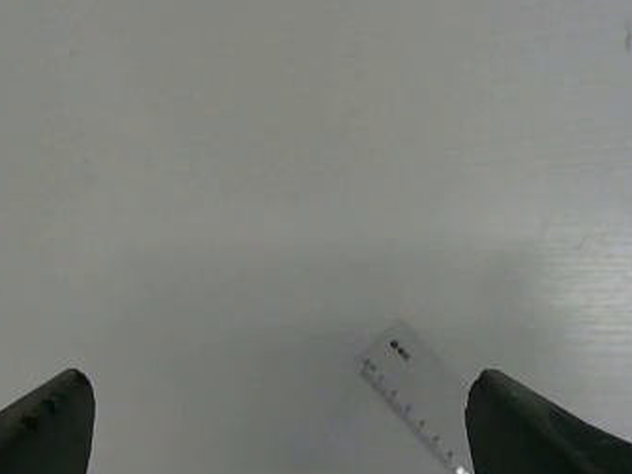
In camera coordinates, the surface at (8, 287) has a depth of 16.6 in.
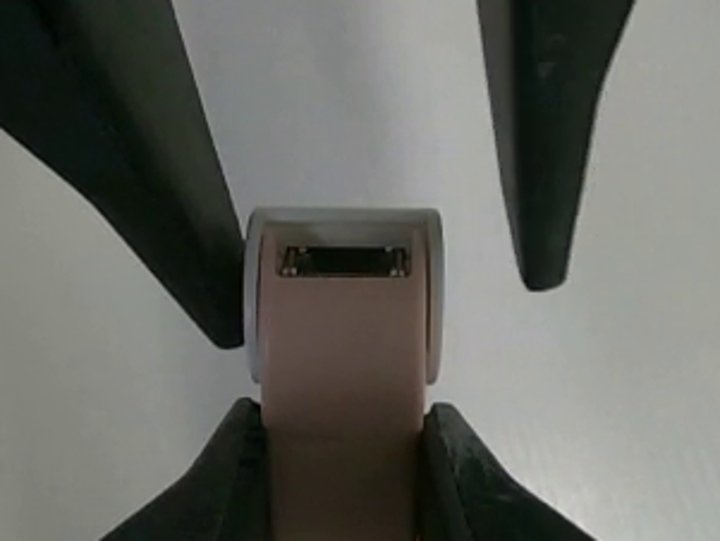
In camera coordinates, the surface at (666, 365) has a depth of 14.1 in.
